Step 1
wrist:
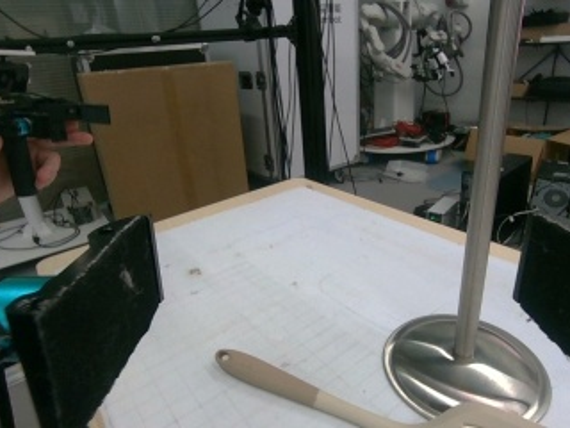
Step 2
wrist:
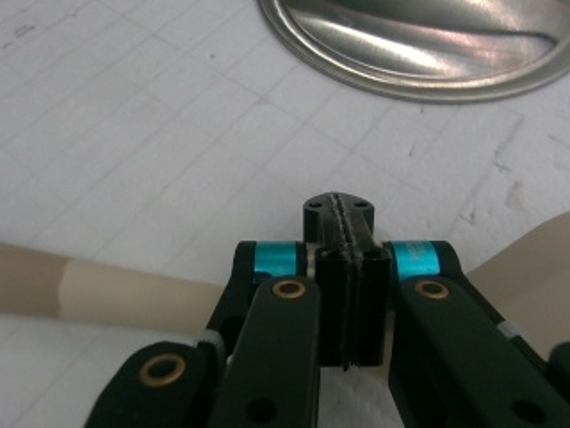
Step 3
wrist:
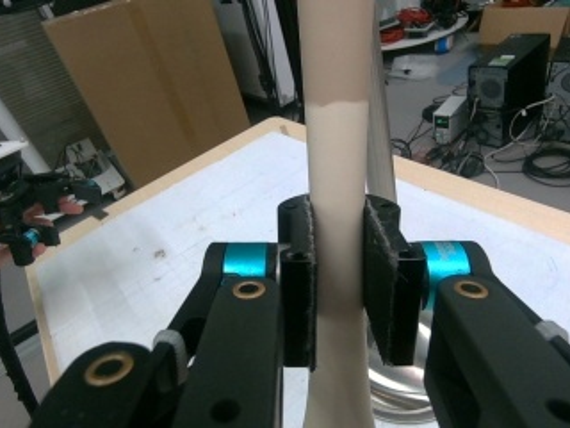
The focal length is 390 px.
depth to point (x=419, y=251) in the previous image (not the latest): 7.3 centimeters
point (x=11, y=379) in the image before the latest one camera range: 10.1 centimeters
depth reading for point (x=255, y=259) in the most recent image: 8.2 centimeters
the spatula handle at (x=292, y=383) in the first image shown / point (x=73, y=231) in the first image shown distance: 207.8 centimeters
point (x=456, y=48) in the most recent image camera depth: 268.7 centimeters
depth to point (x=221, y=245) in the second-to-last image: 11.5 centimeters
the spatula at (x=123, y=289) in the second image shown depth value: 10.6 centimeters
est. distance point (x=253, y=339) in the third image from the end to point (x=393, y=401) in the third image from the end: 16.1 centimeters
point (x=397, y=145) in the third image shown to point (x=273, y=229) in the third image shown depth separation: 133.3 centimeters
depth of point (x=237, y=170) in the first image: 225.3 centimeters
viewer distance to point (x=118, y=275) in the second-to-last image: 10.9 centimeters
